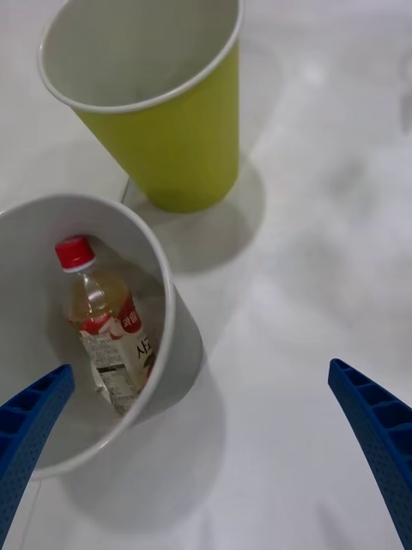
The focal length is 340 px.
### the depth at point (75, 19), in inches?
Estimated at 14.4 inches.

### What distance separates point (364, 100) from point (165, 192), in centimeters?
approx 34.2 centimeters

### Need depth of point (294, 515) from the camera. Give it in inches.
14.2 inches or so.

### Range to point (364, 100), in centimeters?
Around 51.1 centimeters.

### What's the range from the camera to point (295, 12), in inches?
23.4 inches from the camera.

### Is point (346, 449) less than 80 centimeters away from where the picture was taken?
yes

